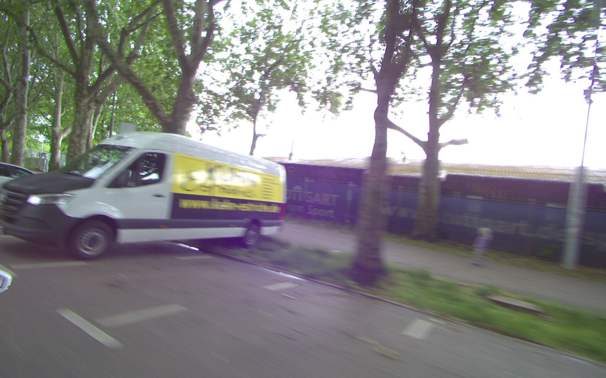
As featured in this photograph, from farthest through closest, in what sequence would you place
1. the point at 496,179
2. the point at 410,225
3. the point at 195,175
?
the point at 496,179
the point at 410,225
the point at 195,175

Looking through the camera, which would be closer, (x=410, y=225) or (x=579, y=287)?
(x=579, y=287)

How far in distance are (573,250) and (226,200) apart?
37.1 feet

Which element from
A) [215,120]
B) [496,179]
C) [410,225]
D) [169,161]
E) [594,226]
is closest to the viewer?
[169,161]

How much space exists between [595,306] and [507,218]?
20.2ft

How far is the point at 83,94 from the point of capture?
14.4 metres

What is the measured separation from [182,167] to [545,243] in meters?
13.0

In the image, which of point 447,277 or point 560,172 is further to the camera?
point 560,172

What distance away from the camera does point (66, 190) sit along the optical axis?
5.10 m

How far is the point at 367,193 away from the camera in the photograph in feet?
22.3

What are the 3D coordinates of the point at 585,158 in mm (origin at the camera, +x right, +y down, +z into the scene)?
(9268, -1245, 10253)

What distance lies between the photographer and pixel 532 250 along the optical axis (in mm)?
11983

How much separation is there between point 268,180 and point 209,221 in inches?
103

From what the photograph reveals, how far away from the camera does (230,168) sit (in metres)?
8.18

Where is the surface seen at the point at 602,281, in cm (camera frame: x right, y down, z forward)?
(886, 240, 926)

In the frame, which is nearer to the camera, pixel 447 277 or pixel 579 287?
pixel 447 277

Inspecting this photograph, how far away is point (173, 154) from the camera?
264 inches

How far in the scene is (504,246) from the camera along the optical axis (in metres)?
12.4

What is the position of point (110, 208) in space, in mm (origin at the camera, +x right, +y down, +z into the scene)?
(-3509, 187, 5649)

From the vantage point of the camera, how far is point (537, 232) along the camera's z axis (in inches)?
469

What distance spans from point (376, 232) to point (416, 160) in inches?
715

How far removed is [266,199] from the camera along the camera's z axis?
955 centimetres

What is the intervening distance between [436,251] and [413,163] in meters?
11.9
